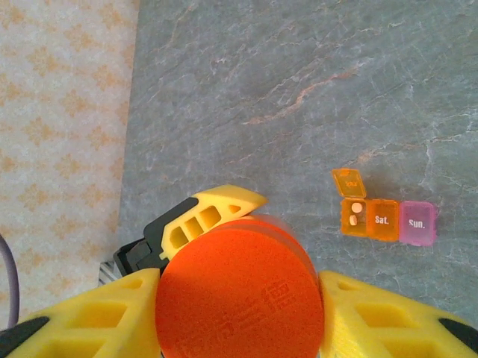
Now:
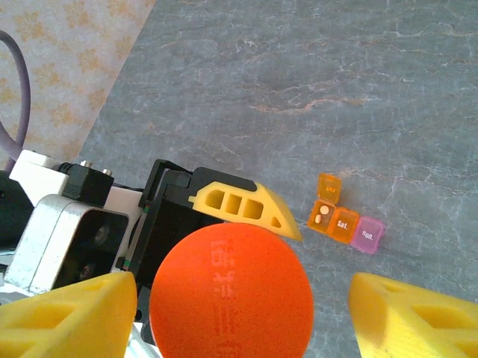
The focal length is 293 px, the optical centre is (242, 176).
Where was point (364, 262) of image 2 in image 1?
[428, 256]
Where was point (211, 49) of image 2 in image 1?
[191, 82]
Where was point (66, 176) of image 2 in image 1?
moved
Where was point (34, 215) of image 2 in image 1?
out of view
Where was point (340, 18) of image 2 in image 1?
out of view
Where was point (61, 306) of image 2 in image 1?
on the gripper
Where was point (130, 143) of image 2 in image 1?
[153, 200]
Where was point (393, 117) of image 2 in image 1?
[397, 72]
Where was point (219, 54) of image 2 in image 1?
[199, 83]
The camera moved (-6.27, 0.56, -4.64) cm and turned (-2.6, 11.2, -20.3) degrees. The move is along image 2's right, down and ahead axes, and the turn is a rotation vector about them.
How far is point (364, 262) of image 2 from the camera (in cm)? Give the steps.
Same point in image 1: (428, 256)
Lens distortion: small
Without the rotation = (428, 256) rotated by (2.6, -11.2, 20.3) degrees = (323, 280)
Disparity in x = 323 - 364 = -41 px
Pixels from centre = 323 - 242 = 81 px
Depth = (focal length * move right - pixels from centre * move ahead) / disparity = (293 * (-6.27) - 81 * (-4.64)) / (-41) = (-1837.11 - (-375.84)) / (-41) = -1461.27 / (-41) = 35.6 cm
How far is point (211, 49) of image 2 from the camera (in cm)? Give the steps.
Same point in image 1: (191, 82)
Lens distortion: small
Without the rotation = (191, 82) rotated by (2.6, -11.2, 20.3) degrees = (170, 40)
Disparity in x = 170 - 211 = -41 px
Pixels from centre = 170 - 242 = -72 px
Depth = (focal length * move right - pixels from centre * move ahead) / disparity = (293 * (-6.27) - (-72) * (-4.64)) / (-41) = (-1837.11 - 334.08) / (-41) = -2171.19 / (-41) = 53.0 cm
